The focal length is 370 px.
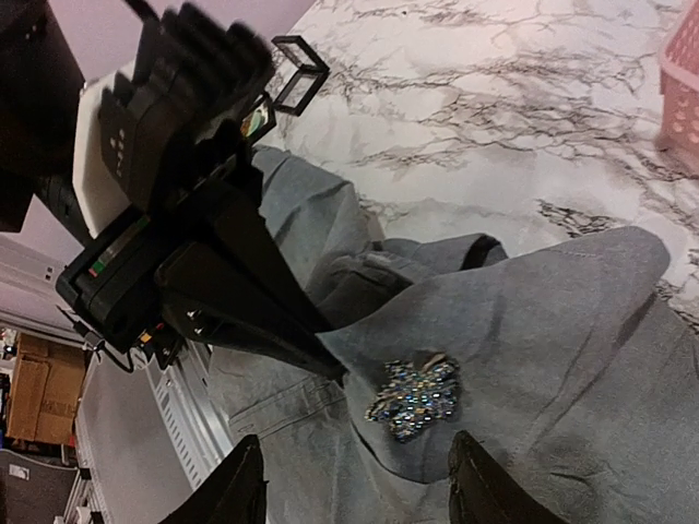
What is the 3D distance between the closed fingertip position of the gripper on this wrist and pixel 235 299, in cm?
6.5

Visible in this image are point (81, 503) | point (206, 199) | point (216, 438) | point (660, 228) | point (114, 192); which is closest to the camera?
point (114, 192)

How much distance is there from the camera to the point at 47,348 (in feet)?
2.08

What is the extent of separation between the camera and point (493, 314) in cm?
13.9

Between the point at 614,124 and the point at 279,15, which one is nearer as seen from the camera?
the point at 614,124

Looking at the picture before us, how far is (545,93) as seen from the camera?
0.901 feet

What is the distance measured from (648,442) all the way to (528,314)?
145mm

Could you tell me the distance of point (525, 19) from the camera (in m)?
0.31

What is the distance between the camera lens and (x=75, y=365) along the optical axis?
2.242ft

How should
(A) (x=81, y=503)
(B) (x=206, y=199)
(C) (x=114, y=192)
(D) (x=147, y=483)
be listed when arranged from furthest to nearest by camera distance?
(A) (x=81, y=503) → (D) (x=147, y=483) → (B) (x=206, y=199) → (C) (x=114, y=192)

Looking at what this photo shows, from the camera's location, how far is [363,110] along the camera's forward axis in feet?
1.30

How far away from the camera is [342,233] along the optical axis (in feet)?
0.89

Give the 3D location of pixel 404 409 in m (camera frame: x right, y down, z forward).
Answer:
(0.020, 0.057, 0.133)

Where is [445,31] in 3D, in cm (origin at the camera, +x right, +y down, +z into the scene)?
(11.0, -26.7, 36.9)

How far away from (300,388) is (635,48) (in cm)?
42.4

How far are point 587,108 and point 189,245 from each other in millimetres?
307

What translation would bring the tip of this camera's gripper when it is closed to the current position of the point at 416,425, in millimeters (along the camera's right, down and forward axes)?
(25, 13, 45)

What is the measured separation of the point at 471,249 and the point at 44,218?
2.313 ft

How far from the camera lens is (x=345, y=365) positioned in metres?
0.14

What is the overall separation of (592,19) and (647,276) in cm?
30.0

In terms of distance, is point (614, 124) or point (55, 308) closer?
point (614, 124)

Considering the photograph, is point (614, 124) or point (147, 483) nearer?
point (614, 124)

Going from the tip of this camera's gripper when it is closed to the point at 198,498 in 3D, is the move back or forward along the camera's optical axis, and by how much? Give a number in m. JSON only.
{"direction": "back", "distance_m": 0.032}

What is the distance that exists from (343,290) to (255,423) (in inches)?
7.77

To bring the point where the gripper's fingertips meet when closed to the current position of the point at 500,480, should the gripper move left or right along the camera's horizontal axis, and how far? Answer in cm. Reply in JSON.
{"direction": "right", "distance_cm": 3.1}

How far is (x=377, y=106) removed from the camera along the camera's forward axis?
0.39 meters

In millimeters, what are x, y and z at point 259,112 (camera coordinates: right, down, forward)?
(-136, -220, 515)
